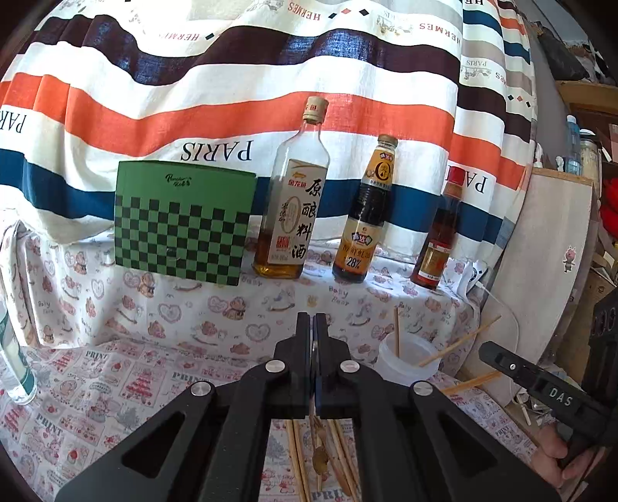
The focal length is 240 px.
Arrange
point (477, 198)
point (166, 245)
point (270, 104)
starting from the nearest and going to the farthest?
point (166, 245) → point (270, 104) → point (477, 198)

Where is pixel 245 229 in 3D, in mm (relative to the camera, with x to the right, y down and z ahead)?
(-69, -32, 257)

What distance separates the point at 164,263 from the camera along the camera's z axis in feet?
0.819

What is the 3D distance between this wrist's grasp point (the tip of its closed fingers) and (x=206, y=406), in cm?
8.1

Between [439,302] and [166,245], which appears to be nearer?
[166,245]

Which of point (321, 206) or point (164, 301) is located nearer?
point (164, 301)

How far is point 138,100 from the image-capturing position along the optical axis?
9.42 inches

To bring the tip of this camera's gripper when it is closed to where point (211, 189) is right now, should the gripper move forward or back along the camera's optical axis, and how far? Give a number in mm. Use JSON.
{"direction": "forward", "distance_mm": 101}

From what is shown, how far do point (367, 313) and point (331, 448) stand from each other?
0.708 feet

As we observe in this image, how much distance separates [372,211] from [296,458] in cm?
35.4

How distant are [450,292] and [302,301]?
350 millimetres

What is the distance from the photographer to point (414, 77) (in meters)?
0.273

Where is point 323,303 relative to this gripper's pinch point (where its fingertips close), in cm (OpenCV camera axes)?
(2.4, 3.2, 21.0)

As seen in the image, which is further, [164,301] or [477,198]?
[477,198]

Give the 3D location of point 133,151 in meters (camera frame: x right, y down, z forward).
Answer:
(-0.257, -0.157, 0.255)

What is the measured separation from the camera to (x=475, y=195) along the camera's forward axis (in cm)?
37.0

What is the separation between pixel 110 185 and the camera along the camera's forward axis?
254 mm

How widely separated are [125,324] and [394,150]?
0.503 metres

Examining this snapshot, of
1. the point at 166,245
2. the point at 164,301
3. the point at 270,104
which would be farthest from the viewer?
the point at 270,104

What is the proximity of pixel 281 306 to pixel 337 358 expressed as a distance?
0.248m

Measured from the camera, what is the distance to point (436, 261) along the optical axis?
41.8 cm

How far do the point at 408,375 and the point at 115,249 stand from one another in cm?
41.1

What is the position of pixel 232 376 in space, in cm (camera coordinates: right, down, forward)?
(-11.1, 17.5, 30.8)

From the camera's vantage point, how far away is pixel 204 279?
27.0cm

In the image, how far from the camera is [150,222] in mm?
227

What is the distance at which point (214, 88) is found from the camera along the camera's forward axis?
0.247 m

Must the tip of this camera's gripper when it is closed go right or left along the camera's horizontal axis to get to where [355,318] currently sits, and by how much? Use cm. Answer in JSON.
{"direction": "right", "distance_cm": 7.6}
